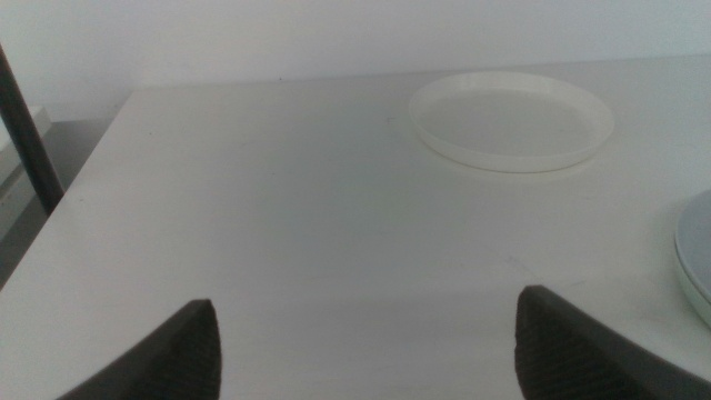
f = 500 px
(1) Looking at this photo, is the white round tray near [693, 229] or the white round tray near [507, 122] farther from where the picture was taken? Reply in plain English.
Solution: Of the white round tray near [693, 229] and the white round tray near [507, 122], the camera is farther from the white round tray near [507, 122].
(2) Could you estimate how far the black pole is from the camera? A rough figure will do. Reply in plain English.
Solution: In this image, the depth of the black pole is roughly 15 inches.
